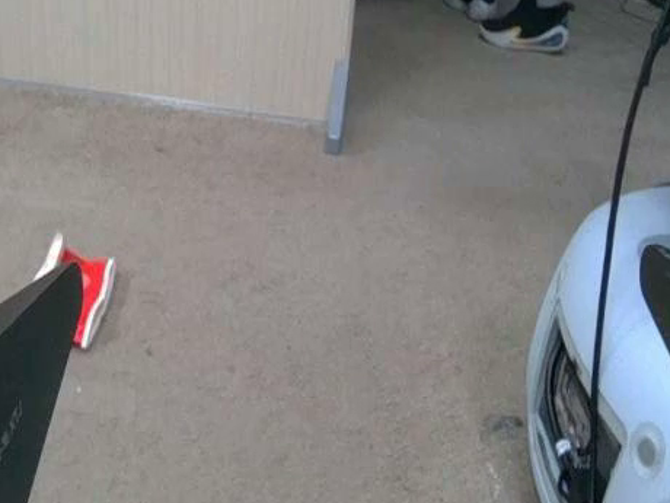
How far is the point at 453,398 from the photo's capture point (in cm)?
94.0

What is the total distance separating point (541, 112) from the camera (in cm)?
182.8

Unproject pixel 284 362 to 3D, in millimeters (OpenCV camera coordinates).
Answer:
(-68, 112, 953)

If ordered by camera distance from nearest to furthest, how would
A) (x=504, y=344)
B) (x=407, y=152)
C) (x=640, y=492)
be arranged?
(x=640, y=492) → (x=504, y=344) → (x=407, y=152)

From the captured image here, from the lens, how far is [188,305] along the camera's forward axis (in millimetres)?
1013

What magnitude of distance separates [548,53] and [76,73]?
4.735ft

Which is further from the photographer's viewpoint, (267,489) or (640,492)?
(267,489)

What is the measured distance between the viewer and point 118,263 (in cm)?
106.9

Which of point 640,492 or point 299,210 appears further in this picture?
point 299,210

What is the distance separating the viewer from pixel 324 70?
1.56 metres

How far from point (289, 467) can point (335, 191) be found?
0.61m

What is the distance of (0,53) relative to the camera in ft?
5.01

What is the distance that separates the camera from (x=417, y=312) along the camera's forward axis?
1.08 meters

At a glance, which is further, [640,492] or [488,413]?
[488,413]

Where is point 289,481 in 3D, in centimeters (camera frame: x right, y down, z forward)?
(-5.1, 19.0, 77.7)

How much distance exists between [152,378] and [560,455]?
0.49m

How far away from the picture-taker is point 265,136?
148.2 cm

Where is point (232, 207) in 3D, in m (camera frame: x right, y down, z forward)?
(-0.179, -0.056, 1.236)

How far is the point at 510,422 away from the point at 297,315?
315 mm

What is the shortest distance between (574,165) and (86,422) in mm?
1175

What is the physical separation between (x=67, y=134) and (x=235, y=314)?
571 millimetres

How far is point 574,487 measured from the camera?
25.03 inches

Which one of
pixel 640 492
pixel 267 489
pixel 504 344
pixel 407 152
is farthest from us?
pixel 407 152
